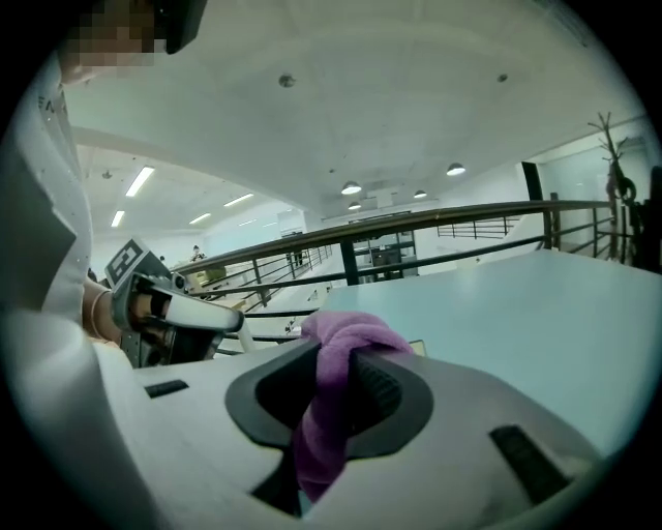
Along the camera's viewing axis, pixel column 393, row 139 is 3170mm out.
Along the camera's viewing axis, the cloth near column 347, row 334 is 86mm out.
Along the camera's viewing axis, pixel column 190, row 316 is 121mm out.
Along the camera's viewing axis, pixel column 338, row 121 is 2530mm out.
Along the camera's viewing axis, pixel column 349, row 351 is 84mm out.
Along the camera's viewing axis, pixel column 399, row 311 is 386mm out.
